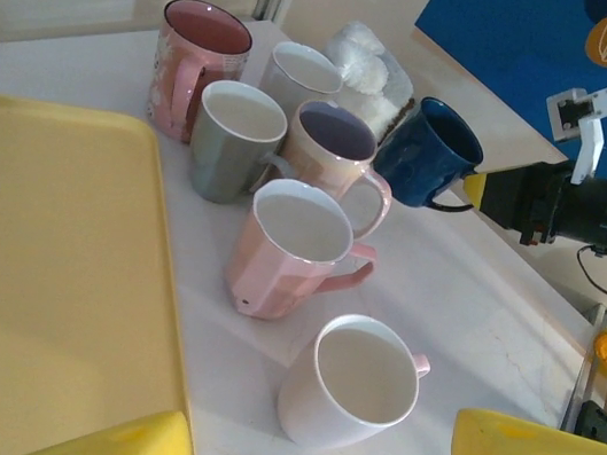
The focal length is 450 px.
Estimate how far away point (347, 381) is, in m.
0.34
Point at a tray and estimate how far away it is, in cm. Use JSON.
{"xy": [64, 340], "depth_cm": 32.7}
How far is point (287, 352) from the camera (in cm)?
40.5
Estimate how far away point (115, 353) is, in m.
0.34
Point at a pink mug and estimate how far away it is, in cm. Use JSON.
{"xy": [187, 56], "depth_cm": 40.8}
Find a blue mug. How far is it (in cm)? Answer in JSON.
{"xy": [434, 150], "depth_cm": 43.6}
